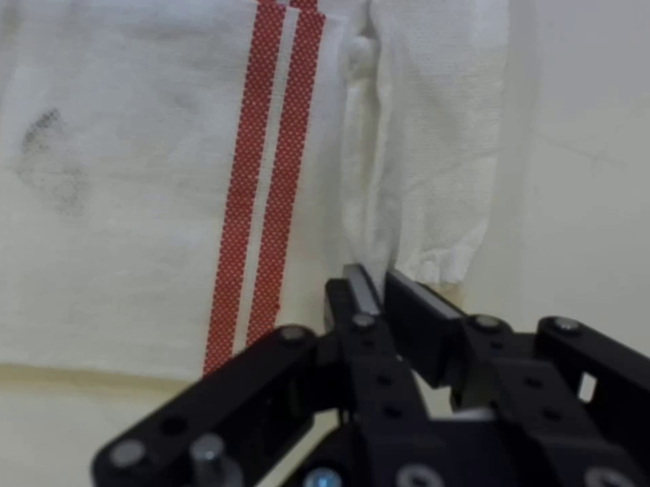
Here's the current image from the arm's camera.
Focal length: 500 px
| extra camera distance the point at (133, 127) compared to the point at (151, 467) | 9 cm. |
| lens-to-towel at (120, 203) distance | 17 cm. |
| lens-to-point at (598, 134) distance | 20 cm. |
| the point at (552, 459) → the towel at (120, 203) length | 15 cm. |
| deeper object, the point at (376, 260) vs the point at (472, 467) | The point at (376, 260). |
| distance the point at (419, 95) to the point at (598, 134) | 8 cm. |
| camera range to the point at (419, 95) | 17 cm. |
